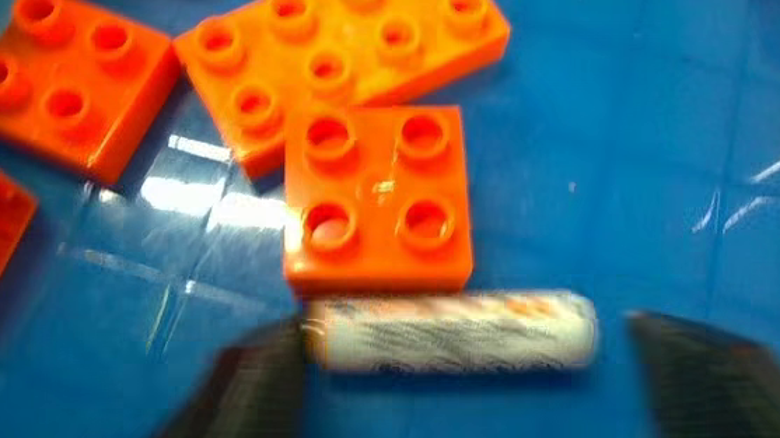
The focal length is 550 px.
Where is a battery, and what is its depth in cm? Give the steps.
Pixel: (448, 330)
Edges: (309, 337), (597, 328)
Size in the image = sqrt((597 - 309)**2 + (337 - 328)**2) = 288 px
True size ~ 4.9 cm
Depth = focal length * true size / size in the image = 550 * 4.9 / 288 = 9.4 cm
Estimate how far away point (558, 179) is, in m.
0.114
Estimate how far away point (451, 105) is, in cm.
11.6
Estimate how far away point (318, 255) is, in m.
0.093
